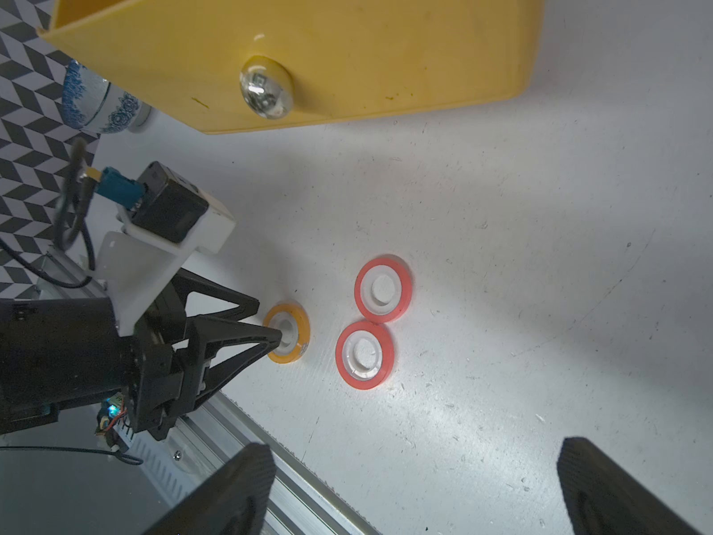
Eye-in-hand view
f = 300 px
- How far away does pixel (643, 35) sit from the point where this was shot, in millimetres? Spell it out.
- one hundred eighty-six millimetres
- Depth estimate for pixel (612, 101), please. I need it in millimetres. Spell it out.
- one hundred eighty-nine millimetres
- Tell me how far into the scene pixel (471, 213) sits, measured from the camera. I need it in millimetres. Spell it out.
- two hundred twenty-four millimetres
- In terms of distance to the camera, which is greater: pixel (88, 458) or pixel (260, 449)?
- pixel (88, 458)
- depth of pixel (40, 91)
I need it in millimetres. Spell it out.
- five hundred twenty millimetres
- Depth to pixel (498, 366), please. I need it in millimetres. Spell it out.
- two hundred three millimetres
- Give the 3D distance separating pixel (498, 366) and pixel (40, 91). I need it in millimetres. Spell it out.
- seven hundred twenty-three millimetres
